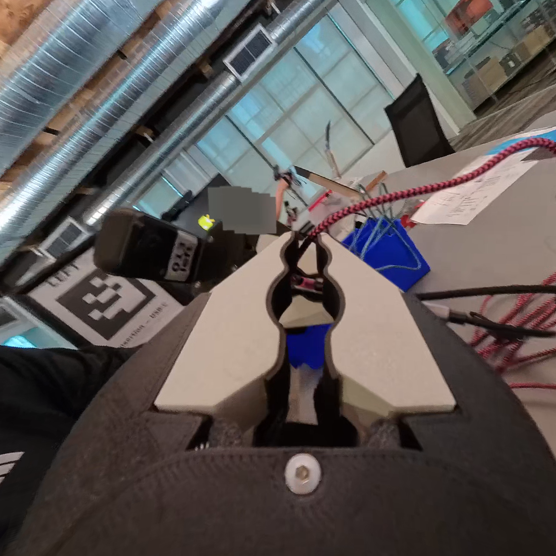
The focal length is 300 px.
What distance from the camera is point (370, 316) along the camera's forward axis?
85 millimetres

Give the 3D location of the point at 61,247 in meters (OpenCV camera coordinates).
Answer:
(-3.033, -0.457, 4.648)

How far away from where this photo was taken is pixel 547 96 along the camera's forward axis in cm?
270.9

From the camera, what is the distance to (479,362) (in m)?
0.070

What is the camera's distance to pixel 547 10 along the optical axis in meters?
3.670

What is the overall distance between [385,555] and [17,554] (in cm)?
5.3

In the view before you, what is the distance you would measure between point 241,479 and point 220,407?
17 mm

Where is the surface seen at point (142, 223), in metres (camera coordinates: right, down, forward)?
(-0.085, -0.036, 0.204)

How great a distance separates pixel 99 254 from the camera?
201mm

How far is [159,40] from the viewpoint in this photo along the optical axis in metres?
2.819

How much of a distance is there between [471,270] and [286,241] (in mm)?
383

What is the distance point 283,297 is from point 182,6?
146.76 inches

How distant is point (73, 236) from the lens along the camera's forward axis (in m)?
4.626

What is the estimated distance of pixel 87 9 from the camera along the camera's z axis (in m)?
2.153

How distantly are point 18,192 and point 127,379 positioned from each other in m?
4.130

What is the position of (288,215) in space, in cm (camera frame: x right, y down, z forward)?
(15.1, -75.8, 357.4)

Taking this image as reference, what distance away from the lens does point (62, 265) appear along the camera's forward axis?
2.569 ft

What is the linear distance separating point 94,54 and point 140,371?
3254 mm
